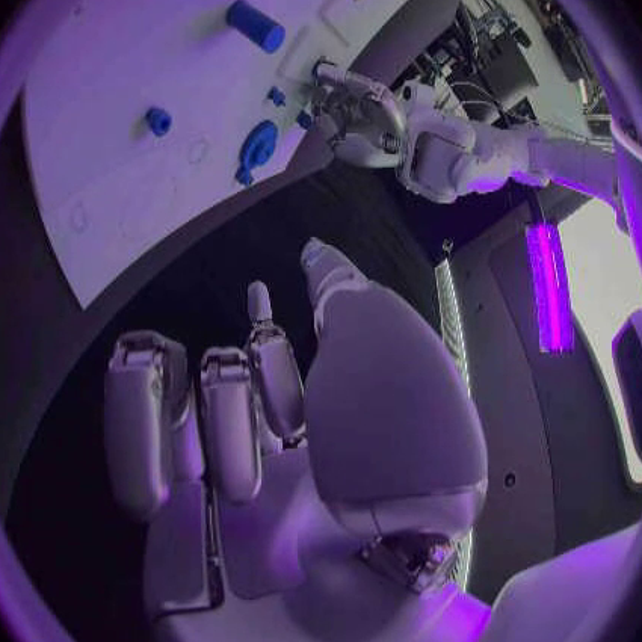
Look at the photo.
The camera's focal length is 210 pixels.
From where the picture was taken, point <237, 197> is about 31.2 centimeters away.
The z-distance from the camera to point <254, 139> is 20.0 centimeters.
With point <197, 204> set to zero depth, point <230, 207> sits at 10.5 centimeters.
